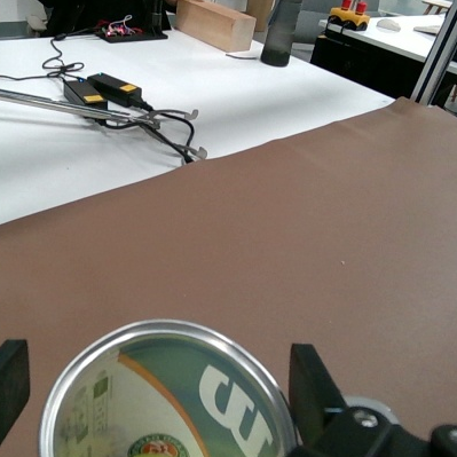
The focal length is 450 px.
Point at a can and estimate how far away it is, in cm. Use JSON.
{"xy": [165, 386], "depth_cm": 17.0}
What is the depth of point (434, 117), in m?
1.018
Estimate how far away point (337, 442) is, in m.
0.096
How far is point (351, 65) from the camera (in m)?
1.774
